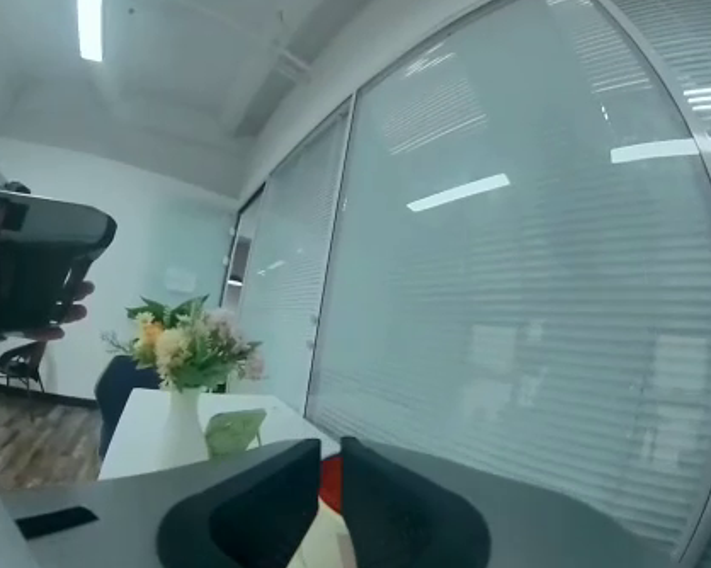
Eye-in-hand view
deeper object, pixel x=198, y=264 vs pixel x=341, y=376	Pixel x=198, y=264.
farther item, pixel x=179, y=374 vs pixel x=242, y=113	Pixel x=242, y=113.
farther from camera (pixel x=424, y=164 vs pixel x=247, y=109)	Pixel x=247, y=109.
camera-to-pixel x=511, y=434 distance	40.7 cm.
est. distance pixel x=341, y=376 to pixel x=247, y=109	312.3 cm.
